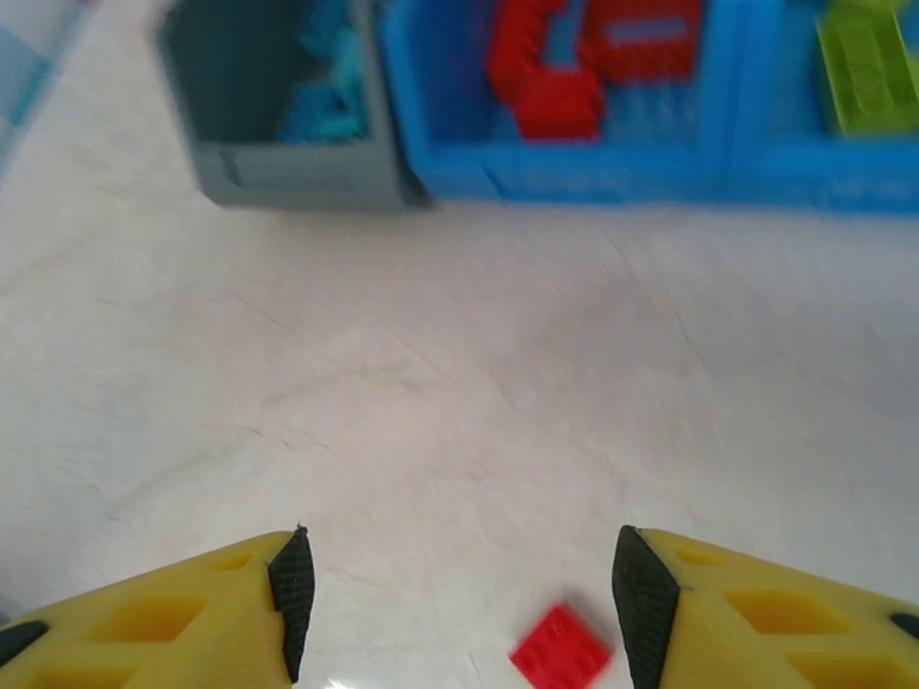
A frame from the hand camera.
the grey bin at (234,58) approach depth from the gripper tips ... 334 mm
L/R offset from the fingertips to the blue bin at (662,147) ... Right by 91 mm
depth to the blue bin at (662,147) ... 249 mm
end effector aim correction toward the grey bin at (234,58) ... Left by 143 mm / up by 80 mm
